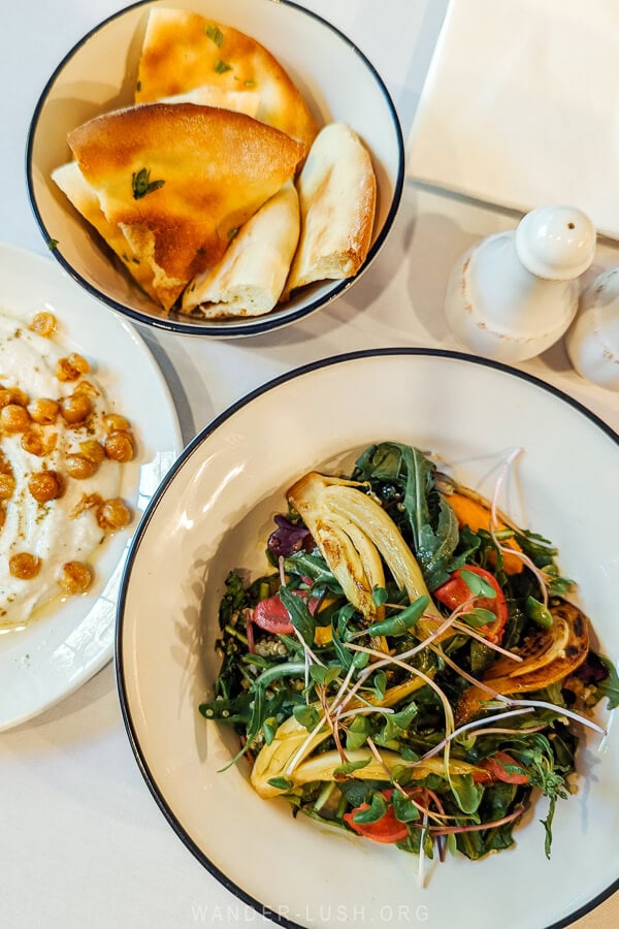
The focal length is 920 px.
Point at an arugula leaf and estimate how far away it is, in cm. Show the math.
Position in the image: (415, 504)
Endpoints: (381, 443), (448, 577)
Size in pixels = √((448 − 381)² + (577 − 443)²) = 150 px
Physical size ≈ 6.5 cm
Distance = focal length × physical size / size in pixels = 920 × 6.5 / 150 = 39.9 cm
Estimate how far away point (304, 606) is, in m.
0.389
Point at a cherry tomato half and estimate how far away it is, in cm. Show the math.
Position in the image: (463, 594)
Endpoints: (450, 577), (505, 625)
Size in pixels = √((505 − 450)² + (625 − 577)²) = 73 px
Physical size ≈ 3.1 cm
Distance = focal length × physical size / size in pixels = 920 × 3.1 / 73 = 39.1 cm
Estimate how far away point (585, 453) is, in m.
0.388
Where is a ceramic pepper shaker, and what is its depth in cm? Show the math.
Position in the image: (521, 284)
Endpoints: (465, 346), (583, 214)
Size in pixels = √((583 − 465)² + (346 − 214)²) = 177 px
Physical size ≈ 7.2 cm
Distance = focal length × physical size / size in pixels = 920 × 7.2 / 177 = 37.4 cm
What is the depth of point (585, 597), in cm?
40.7
